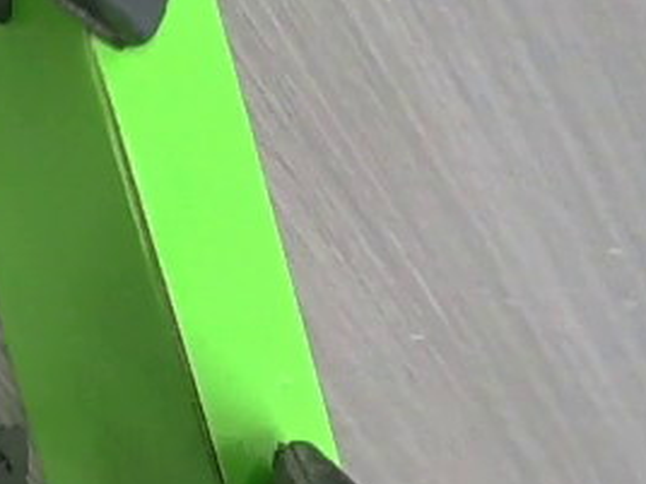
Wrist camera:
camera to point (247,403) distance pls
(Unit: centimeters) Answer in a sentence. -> The camera sees point (247,403) at a depth of 14.6 centimeters.
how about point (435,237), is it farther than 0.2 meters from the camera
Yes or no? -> yes
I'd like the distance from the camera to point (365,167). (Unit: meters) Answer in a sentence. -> Seen from the camera, point (365,167) lies at a depth of 0.291 meters.
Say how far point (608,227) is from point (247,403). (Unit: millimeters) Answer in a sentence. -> The real-world distance between point (608,227) and point (247,403) is approximately 263 millimeters.
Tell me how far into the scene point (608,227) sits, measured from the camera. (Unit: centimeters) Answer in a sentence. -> Seen from the camera, point (608,227) lies at a depth of 38.0 centimeters.
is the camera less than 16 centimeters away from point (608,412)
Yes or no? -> no
